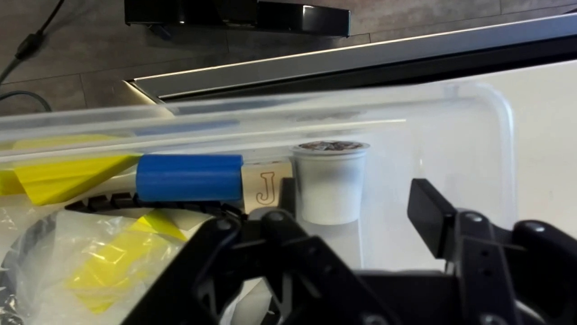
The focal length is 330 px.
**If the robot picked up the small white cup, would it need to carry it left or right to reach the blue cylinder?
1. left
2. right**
1

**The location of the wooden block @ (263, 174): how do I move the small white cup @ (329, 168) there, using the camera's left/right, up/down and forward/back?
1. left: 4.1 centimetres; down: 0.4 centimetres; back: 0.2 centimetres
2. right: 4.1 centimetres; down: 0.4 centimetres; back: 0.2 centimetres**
1

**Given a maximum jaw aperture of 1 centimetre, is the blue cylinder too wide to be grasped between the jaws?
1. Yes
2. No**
1

